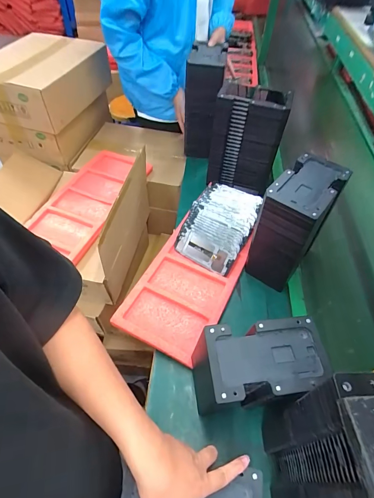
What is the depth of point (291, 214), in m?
0.653
